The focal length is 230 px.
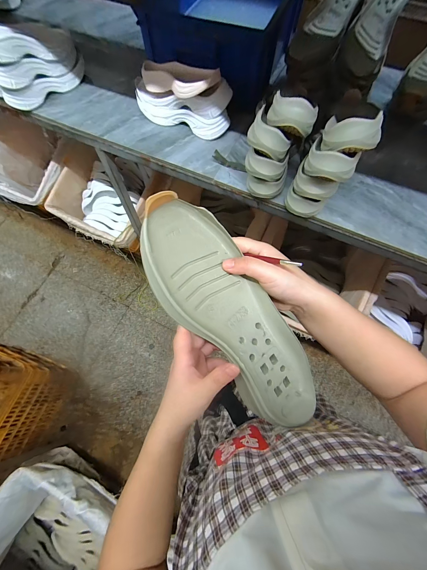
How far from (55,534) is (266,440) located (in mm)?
1234

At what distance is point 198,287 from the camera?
25.4 cm

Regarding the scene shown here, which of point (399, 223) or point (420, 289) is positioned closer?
point (399, 223)

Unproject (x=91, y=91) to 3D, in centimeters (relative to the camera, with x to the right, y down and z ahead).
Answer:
(-39.2, -61.0, 76.1)

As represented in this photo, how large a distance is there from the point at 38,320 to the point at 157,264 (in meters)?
1.65

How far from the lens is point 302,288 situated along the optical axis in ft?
0.86

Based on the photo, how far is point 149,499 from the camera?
0.823 ft

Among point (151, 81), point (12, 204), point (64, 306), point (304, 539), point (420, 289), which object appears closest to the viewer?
point (304, 539)

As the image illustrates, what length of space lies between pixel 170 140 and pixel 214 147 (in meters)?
0.13

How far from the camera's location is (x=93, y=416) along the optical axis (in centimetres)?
118.9

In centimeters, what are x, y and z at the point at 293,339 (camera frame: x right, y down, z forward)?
(9.5, 6.7, 27.9)

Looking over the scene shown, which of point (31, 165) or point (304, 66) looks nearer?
point (304, 66)

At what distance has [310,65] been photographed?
67.5 cm

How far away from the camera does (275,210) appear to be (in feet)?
1.97

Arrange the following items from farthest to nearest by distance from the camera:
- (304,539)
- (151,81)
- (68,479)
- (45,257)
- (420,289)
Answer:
(45,257) > (420,289) > (68,479) > (151,81) > (304,539)

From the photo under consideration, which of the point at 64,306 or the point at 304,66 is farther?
the point at 64,306

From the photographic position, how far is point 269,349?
0.925 ft

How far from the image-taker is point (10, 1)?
0.98 m

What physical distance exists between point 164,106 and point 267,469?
829mm

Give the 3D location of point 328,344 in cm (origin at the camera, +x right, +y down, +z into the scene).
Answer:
(14.9, 7.9, 30.4)

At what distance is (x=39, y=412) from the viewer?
112.0 centimetres

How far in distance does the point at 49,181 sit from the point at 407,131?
149.6 centimetres

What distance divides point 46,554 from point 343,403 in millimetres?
1499
